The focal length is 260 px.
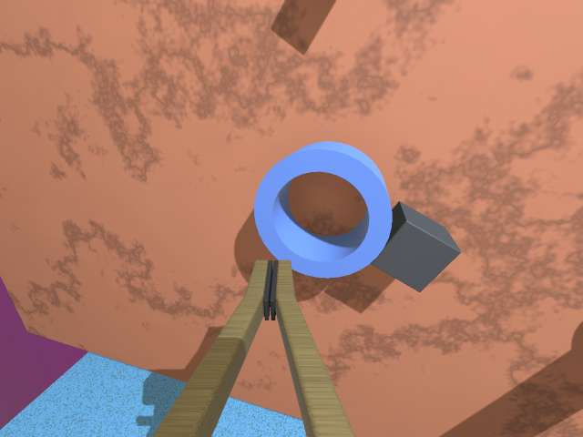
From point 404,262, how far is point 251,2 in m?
0.233

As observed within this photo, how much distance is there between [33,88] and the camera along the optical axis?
281 millimetres

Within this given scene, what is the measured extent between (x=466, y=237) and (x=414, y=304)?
0.086 m

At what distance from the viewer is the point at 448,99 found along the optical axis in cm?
19.2

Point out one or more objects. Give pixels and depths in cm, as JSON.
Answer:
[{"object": "cube", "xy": [415, 248], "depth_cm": 19.4}]

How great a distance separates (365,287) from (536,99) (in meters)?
0.201

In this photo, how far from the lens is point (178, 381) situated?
1.933 ft

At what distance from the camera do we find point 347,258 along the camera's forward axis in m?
0.209

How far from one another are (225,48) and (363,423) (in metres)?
0.470

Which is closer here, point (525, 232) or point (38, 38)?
point (525, 232)

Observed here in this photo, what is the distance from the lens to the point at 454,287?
0.807 feet

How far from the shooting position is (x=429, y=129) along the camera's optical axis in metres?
0.202

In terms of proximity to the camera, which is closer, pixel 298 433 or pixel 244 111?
pixel 244 111

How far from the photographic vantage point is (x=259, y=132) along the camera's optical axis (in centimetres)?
23.7

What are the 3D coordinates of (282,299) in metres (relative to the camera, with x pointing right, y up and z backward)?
(-0.004, -0.037, -0.116)

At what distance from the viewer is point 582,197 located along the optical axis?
19.3cm

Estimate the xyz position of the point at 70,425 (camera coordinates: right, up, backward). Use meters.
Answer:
(-0.428, -0.402, -0.501)

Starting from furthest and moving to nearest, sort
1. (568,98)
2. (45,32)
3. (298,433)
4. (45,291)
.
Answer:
1. (298,433)
2. (45,291)
3. (45,32)
4. (568,98)
